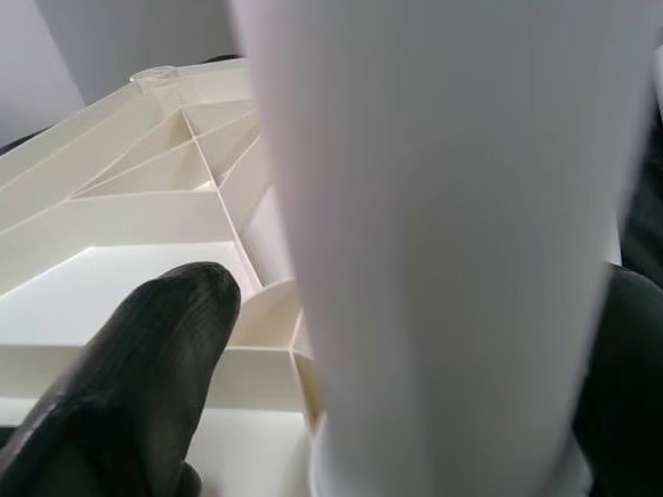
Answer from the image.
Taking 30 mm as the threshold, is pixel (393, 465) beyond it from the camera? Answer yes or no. Yes
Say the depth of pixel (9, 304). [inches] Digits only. 8.9
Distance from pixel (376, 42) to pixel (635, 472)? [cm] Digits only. 6.6
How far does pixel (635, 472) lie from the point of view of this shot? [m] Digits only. 0.062
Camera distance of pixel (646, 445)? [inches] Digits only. 2.4
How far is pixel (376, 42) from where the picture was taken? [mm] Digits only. 50
